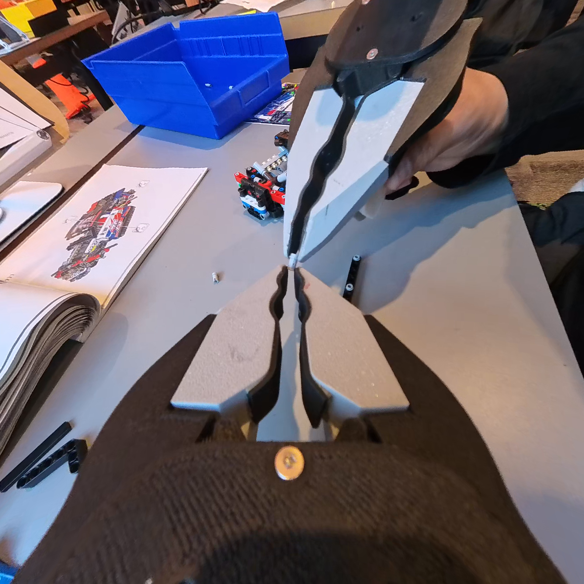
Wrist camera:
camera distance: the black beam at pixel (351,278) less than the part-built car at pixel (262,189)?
yes

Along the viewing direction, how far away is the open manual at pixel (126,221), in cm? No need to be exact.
31 centimeters

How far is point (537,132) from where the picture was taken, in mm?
198 millimeters

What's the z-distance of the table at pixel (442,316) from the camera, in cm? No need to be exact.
18 centimeters

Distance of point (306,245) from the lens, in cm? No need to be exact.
13 centimeters

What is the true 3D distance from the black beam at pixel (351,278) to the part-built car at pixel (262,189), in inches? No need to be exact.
5 inches

